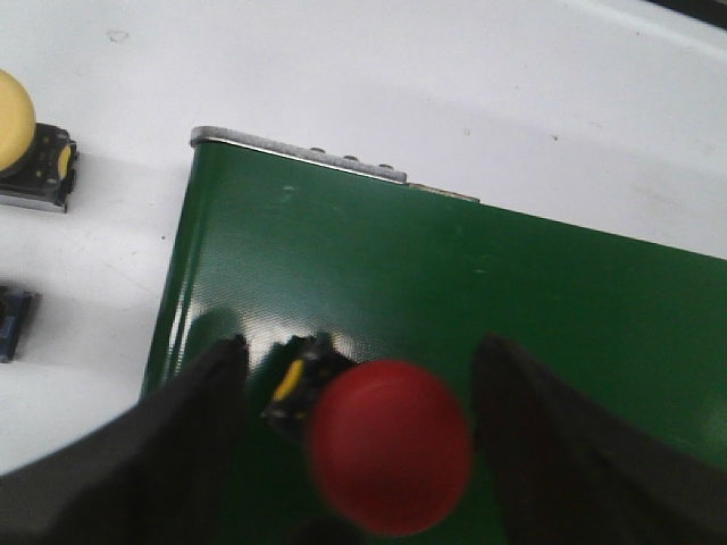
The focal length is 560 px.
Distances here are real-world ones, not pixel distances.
**Question:** Estimate the distance that separates the spot at <445, 108> and the spot at <688, 107>.
**Answer:** 0.164 meters.

**Question:** What depth would a depth sensor at the camera report for the spot at <210, 390>?
**Answer:** 0.100 meters.

**Question:** How far is the spot at <210, 390> away from the spot at <322, 459>?
**Answer:** 0.053 meters.

